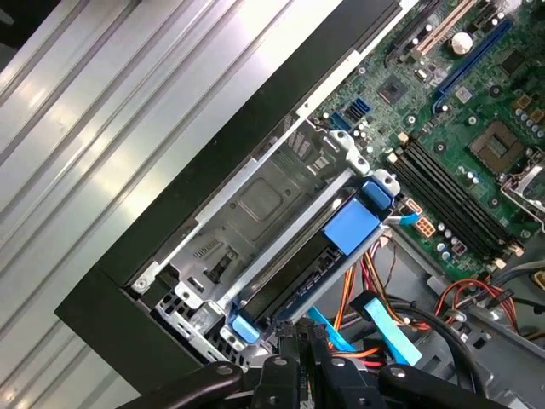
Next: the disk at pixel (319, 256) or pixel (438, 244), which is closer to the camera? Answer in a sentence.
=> The nearer one is the disk at pixel (319, 256).
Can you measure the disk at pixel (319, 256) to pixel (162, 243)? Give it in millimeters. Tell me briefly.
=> Around 86 mm.
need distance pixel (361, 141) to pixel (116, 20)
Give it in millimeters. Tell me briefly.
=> Somewhere around 275 mm.
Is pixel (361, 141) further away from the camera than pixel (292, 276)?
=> Yes
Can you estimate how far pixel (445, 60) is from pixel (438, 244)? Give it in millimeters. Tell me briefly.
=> Roughly 176 mm in a straight line.
